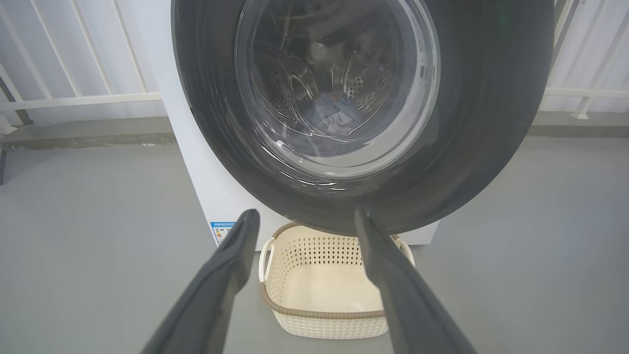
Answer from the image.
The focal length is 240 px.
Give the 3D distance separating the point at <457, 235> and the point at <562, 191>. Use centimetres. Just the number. 53.5
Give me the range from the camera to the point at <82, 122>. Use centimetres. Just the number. 121.0
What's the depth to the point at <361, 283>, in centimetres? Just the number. 56.4
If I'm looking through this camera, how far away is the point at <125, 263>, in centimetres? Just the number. 62.0
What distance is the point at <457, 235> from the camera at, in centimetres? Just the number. 67.8
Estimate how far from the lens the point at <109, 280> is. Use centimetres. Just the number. 57.9
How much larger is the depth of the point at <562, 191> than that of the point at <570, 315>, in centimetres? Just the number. 36.4
